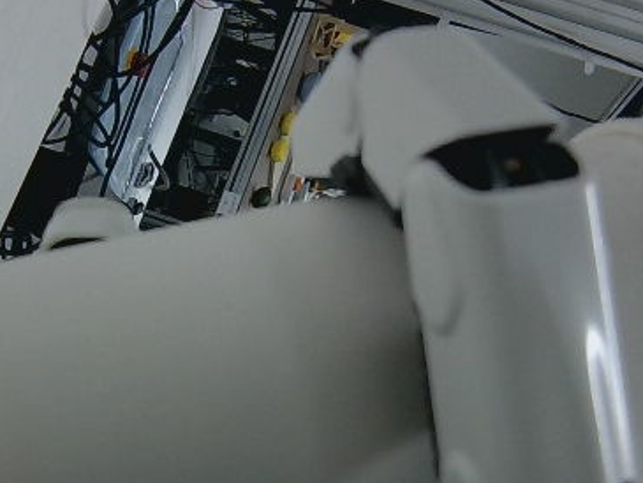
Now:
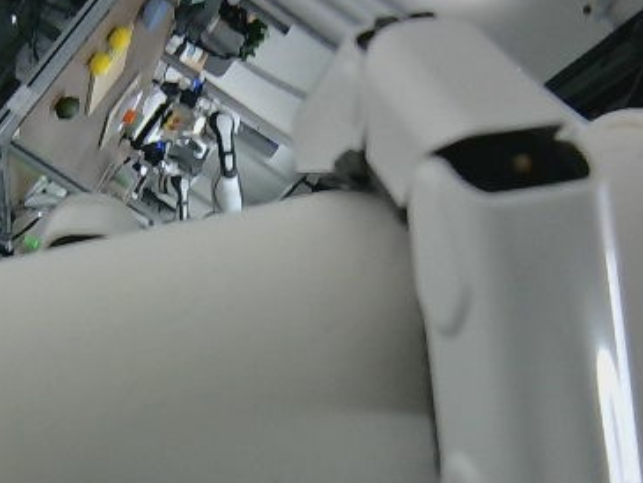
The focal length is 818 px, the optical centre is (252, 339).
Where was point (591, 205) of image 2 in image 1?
moved
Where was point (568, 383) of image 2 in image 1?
moved
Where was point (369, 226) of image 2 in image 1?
moved
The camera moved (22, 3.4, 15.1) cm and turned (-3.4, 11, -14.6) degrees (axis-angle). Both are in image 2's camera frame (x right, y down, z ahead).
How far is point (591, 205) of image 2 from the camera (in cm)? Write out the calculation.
Match in image 1: it moved, so can't triangulate
Depth ≈ 7.4 cm
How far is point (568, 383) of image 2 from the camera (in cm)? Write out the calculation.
Match in image 1: it moved, so can't triangulate
Depth ≈ 7.5 cm
